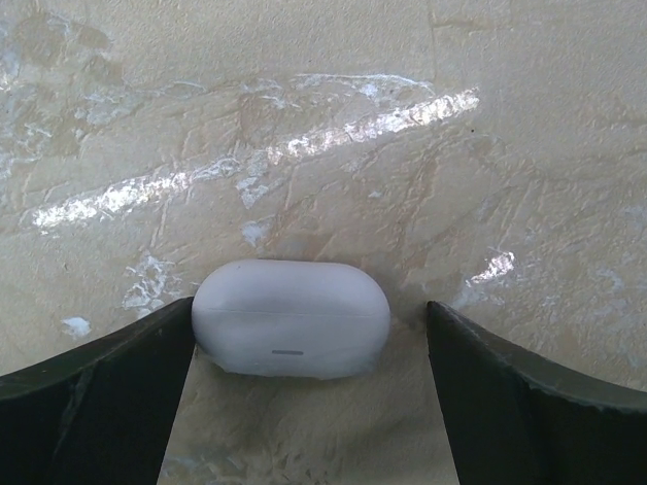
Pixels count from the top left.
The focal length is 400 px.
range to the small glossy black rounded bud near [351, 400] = Not found
greater camera distance (point [124, 435], point [52, 189]) = Point [52, 189]
distance point [215, 391] to point [343, 312] = 6.5 cm
depth to the charging case near [292, 331] = 12.9 cm
